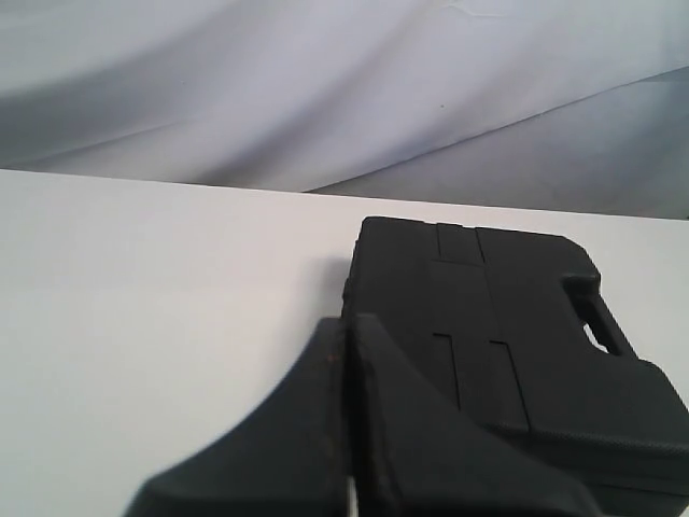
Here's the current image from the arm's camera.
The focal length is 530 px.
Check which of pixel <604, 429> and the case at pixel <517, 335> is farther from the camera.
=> the case at pixel <517, 335>
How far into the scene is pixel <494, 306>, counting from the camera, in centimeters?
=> 39.8 cm
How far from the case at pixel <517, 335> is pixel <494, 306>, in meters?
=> 0.034 m
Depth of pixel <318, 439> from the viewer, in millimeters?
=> 66 mm
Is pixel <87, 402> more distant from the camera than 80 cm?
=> no
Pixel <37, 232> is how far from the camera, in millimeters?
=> 560 mm
